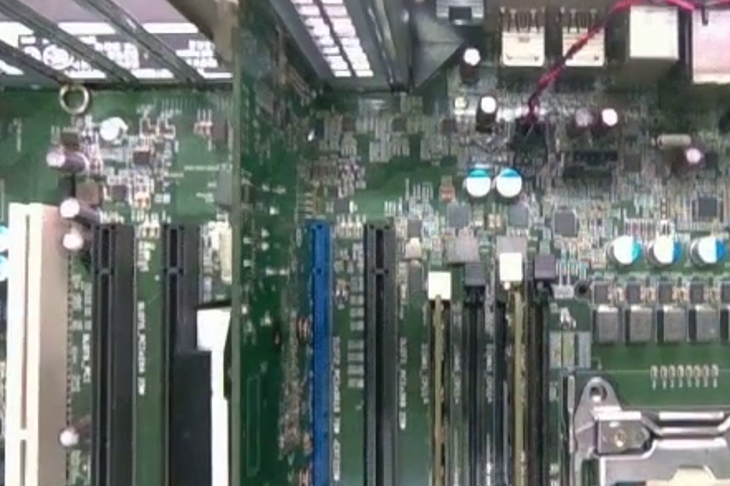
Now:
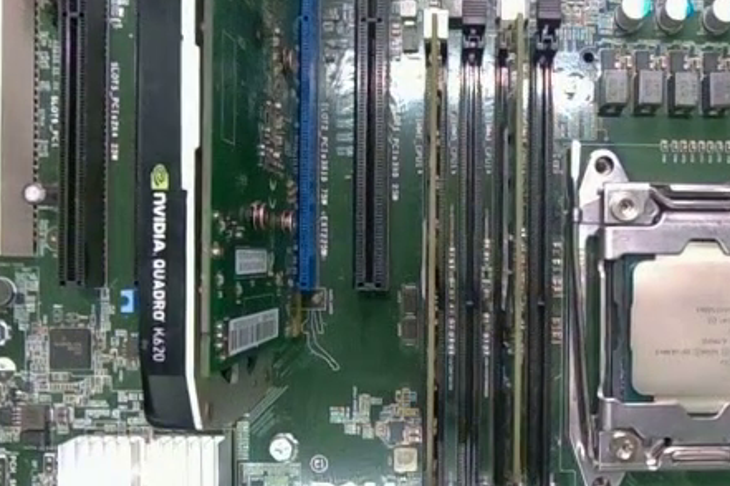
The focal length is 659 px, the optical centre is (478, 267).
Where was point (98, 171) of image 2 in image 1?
[126, 407]
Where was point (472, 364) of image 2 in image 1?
out of view
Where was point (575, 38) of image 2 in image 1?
[569, 273]
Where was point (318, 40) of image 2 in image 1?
[329, 279]
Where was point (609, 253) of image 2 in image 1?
[603, 482]
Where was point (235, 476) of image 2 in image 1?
out of view
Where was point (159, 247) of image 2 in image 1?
out of view
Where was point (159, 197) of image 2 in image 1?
out of view
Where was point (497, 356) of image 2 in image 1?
out of view
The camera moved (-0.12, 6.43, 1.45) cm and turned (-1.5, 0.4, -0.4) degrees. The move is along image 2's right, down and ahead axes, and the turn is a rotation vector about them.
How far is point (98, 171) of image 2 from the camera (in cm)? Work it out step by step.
Same point in image 1: (126, 407)
Lens distortion: small
Corrected for the turn = (126, 407) rotated by (1.5, -0.4, 0.4) degrees = (121, 387)
Disparity in y = 387 - 171 = 216 px
Pixels from centre = 387 - 267 = 120 px
Depth = (focal length * move down - pixels from centre * move ahead) / disparity = (659 * 6.43 - 120 * 1.45) / 216 = (4237.37 - 174) / 216 = 4063.37 / 216 = 18.8 cm
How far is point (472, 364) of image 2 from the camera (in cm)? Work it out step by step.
Same point in image 1: out of view, so can't triangulate
Depth by eye ~ 18.9 cm
